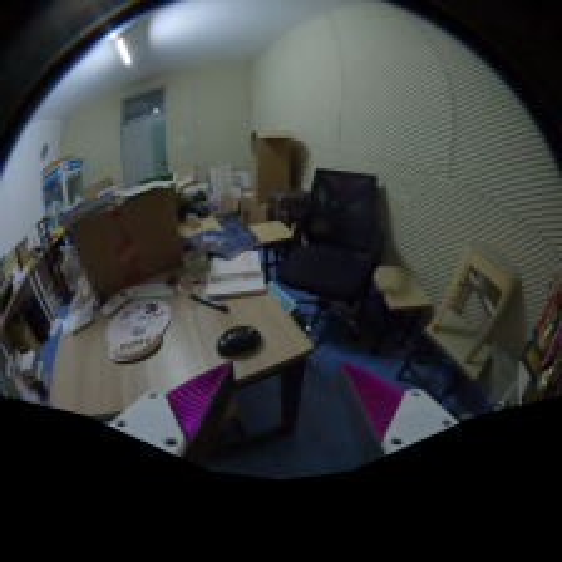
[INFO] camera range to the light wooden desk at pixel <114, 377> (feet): 1.2
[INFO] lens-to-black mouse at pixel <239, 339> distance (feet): 1.5
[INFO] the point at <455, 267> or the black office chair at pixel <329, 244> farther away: black office chair at pixel <329, 244>
